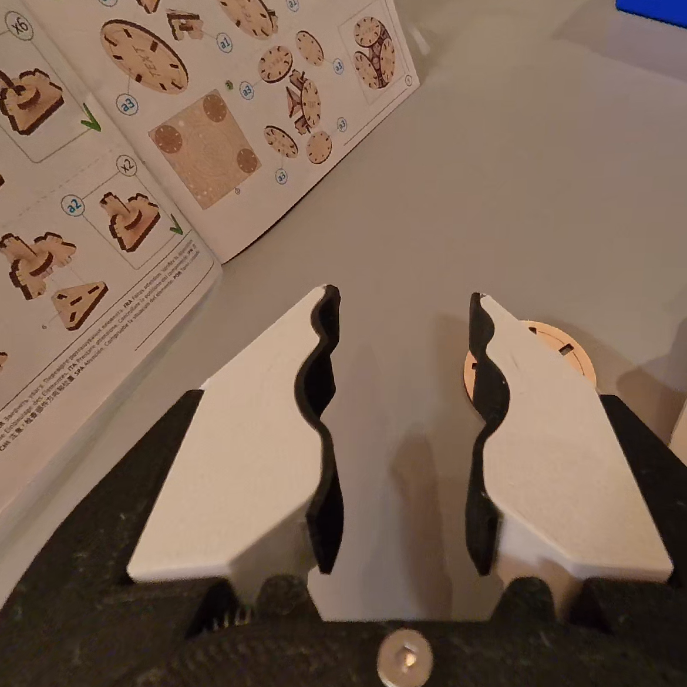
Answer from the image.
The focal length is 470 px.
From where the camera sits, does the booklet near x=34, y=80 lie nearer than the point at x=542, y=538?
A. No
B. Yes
A.

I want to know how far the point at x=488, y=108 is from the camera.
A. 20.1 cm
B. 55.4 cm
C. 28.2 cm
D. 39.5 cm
C.

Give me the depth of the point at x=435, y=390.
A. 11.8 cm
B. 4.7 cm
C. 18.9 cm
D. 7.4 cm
C.

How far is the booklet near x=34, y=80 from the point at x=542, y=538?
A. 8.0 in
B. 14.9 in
A.

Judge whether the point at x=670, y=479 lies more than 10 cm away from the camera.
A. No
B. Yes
A.

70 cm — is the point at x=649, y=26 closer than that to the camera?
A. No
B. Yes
B.

